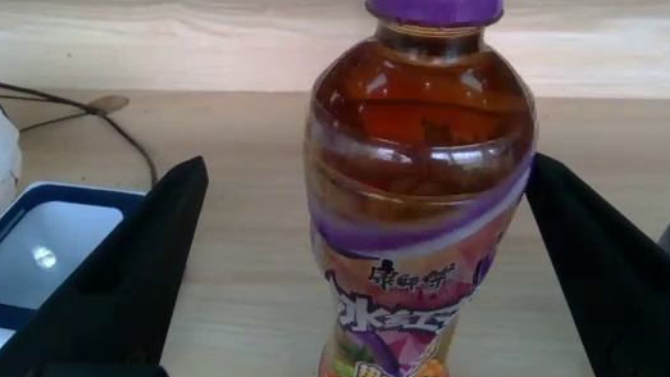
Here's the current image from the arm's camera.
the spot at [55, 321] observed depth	6.9 centimeters
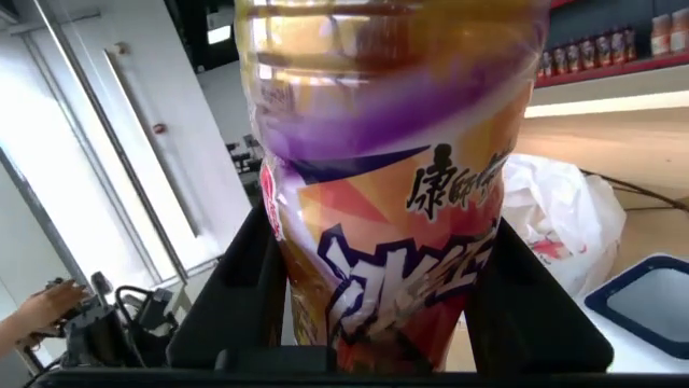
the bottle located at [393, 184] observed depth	6.6 centimeters
